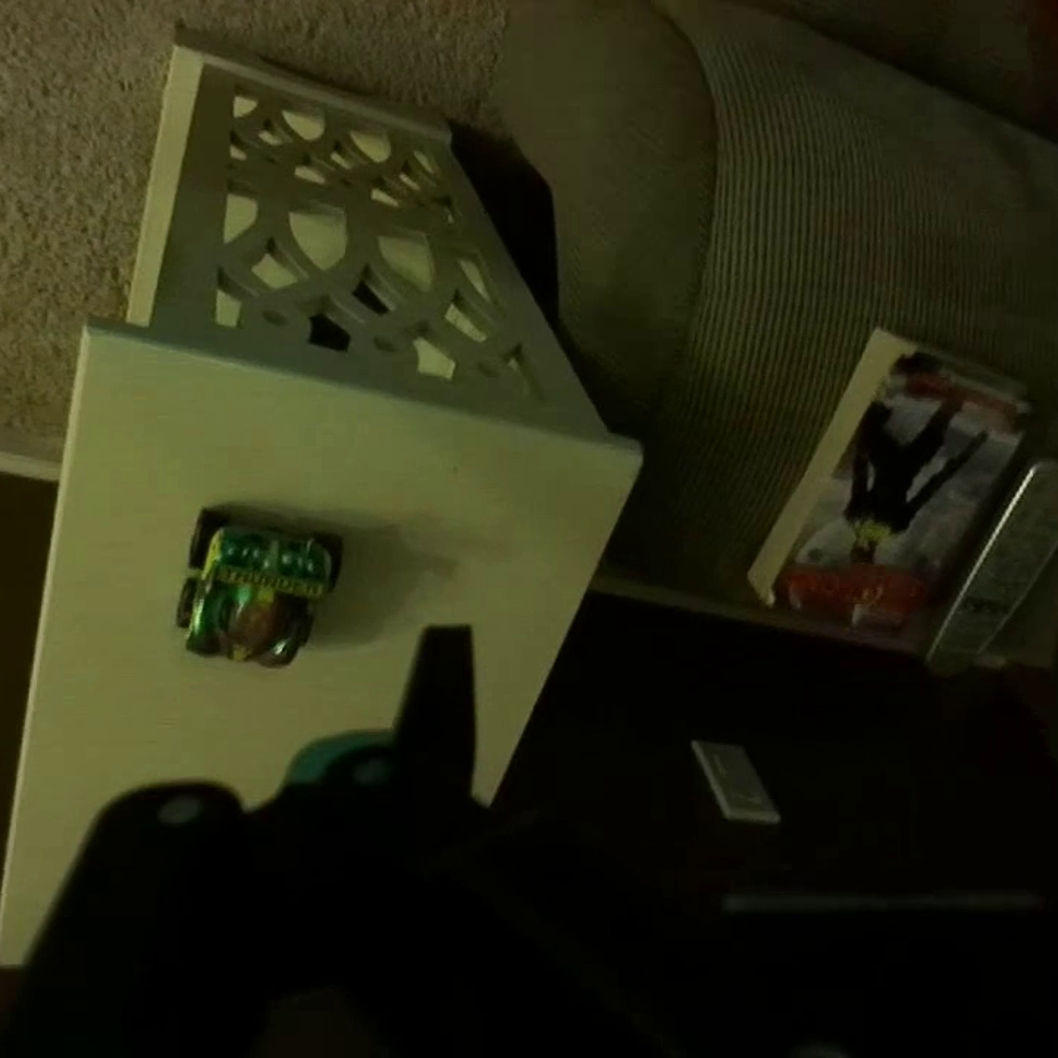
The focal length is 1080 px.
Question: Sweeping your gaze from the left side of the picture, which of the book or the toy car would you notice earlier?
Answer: the toy car

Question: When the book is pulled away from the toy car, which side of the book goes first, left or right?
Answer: right

